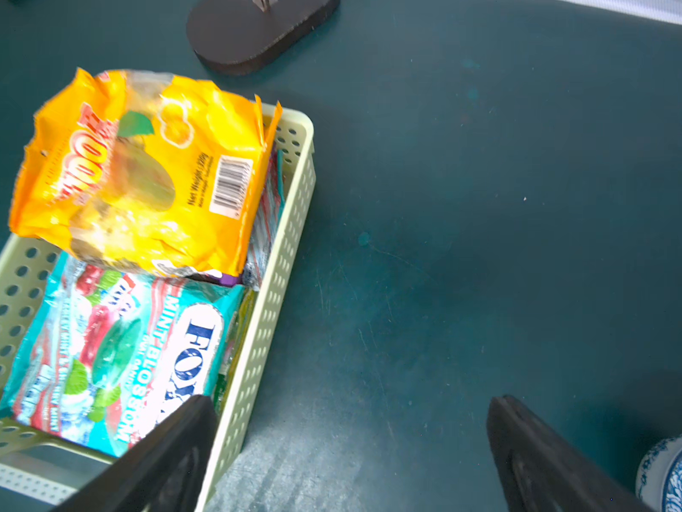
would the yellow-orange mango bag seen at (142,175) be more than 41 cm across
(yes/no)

no

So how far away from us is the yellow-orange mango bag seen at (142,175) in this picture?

The yellow-orange mango bag seen at (142,175) sits about 20.1 cm away.

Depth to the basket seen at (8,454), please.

Roughly 19.5 cm.

